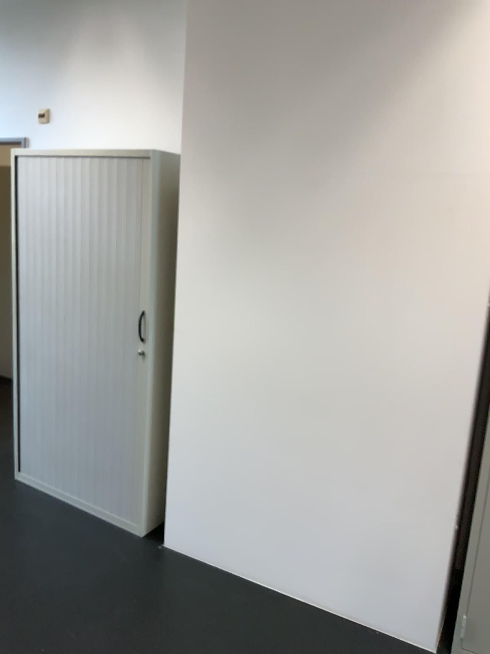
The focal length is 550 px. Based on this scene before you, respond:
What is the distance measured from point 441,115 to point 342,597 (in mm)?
1948

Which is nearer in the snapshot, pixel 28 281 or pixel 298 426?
pixel 298 426

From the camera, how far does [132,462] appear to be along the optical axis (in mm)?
2760

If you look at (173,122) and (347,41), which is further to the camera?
(173,122)

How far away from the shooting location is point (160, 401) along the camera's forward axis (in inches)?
104

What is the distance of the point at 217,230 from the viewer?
2365 mm

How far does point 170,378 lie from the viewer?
2588mm

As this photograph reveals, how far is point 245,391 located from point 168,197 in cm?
93

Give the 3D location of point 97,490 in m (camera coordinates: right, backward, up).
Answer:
(-0.79, -2.93, -0.92)

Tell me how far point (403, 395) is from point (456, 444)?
10.0 inches

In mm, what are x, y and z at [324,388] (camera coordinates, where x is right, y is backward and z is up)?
(327, -2229, -280)

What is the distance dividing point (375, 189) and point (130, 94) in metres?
1.74

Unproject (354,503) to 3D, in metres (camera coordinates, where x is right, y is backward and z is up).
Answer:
(0.45, -2.23, -0.75)

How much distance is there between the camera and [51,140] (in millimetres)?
3426

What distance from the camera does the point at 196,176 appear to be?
2.38 m

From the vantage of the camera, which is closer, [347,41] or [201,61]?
[347,41]

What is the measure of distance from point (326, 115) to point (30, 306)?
1.94m

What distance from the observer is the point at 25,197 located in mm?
2967

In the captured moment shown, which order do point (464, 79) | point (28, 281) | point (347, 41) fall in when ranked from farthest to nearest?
point (28, 281), point (347, 41), point (464, 79)

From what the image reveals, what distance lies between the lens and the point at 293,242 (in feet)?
7.24

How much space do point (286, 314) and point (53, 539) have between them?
1.61 m

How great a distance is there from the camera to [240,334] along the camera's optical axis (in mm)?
2381

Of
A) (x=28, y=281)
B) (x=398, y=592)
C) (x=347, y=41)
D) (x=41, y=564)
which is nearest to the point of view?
(x=347, y=41)
